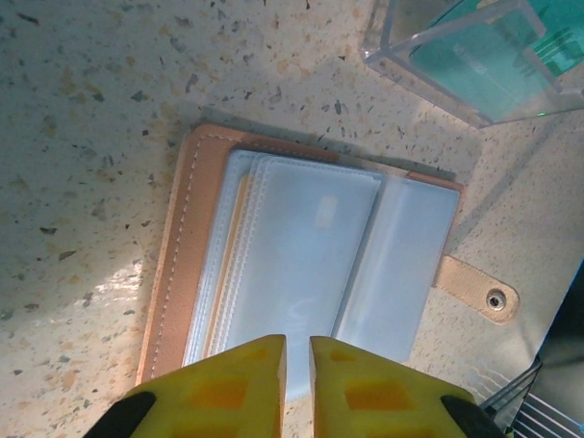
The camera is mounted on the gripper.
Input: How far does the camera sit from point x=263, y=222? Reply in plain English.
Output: The estimated depth of point x=263, y=222 from the camera is 111 millimetres.
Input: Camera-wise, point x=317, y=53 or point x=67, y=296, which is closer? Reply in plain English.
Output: The nearer to the camera, of point x=317, y=53 and point x=67, y=296, is point x=67, y=296.
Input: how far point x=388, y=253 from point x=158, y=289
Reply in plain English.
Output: In the real scene, point x=388, y=253 and point x=158, y=289 are separated by 101 millimetres, point to point.
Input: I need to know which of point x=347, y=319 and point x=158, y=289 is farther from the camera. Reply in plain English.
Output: For point x=347, y=319 versus point x=158, y=289, the deeper object is point x=347, y=319.
